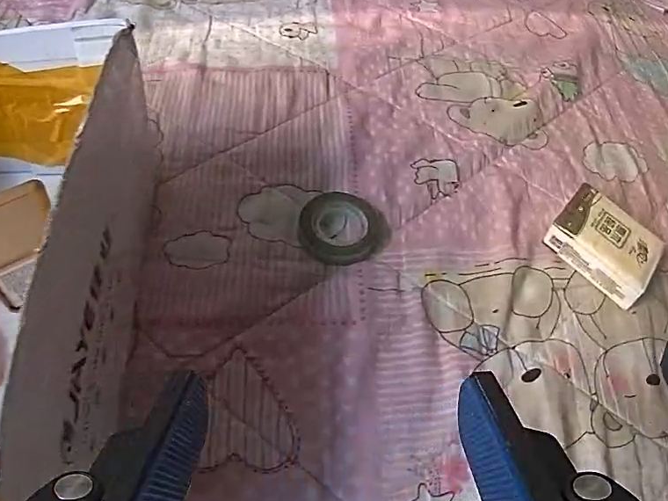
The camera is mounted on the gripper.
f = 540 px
What distance separates the small tan box near (12, 221) from the grey tape roll near (339, 229) (centimeters)?
19.3 cm
Measure the width of the grey tape roll near (339, 229) from the image. (Unit: centimeters)
5.1 cm
Could you figure out which of the grey tape roll near (339, 229) and the small tan box near (12, 221) is farther away?
the grey tape roll
